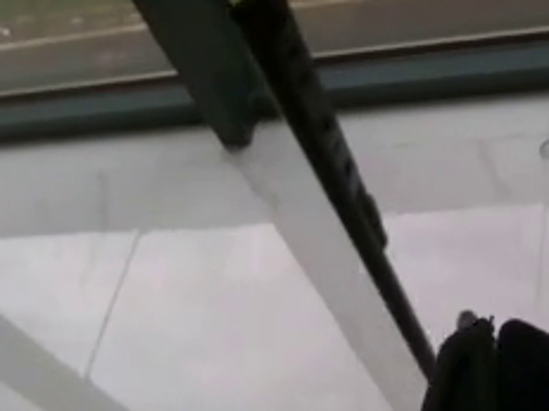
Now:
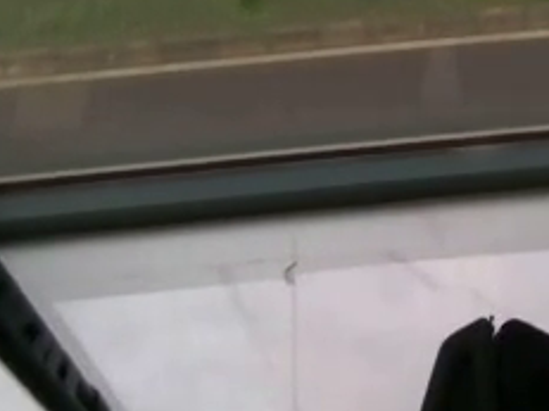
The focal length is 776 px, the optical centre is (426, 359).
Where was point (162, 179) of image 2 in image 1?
[433, 57]
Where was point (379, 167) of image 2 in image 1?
out of view
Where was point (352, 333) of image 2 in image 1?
out of view
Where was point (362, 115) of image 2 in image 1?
out of view
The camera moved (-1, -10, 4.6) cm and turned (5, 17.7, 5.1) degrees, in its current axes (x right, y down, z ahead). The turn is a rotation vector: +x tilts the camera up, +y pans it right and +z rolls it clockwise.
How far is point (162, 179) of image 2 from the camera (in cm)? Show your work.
Match in image 1: (433, 57)
Lens distortion: small
Without the rotation = (433, 57) rotated by (-5, -17.7, -5.1) degrees = (165, 131)
Parallax in y = 131 - 179 = -48 px
Pixels from centre = 131 - 359 = -228 px
Depth = (focal length · move down - pixels from centre · move ahead) / parallax = (776 · (-10) - (-228) · 4.6) / (-48) = (-7760 - (-1048.8)) / (-48) = -6711.2 / (-48) = 139.8 cm
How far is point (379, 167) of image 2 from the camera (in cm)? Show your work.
Match in image 1: out of view, so can't triangulate
Depth ≈ 141.1 cm
